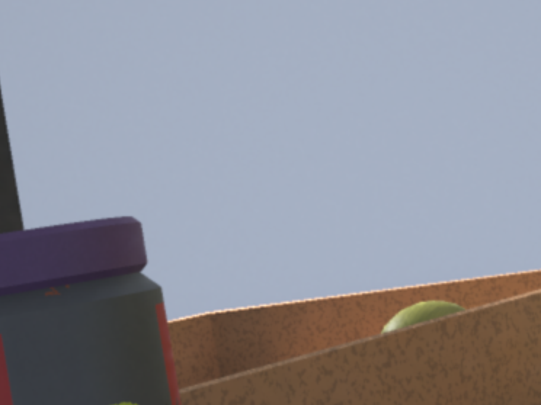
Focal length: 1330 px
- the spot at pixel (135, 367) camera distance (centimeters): 33.7
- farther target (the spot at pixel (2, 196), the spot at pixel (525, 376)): spot at pixel (2, 196)
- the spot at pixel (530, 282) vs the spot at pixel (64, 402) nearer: spot at pixel (64, 402)
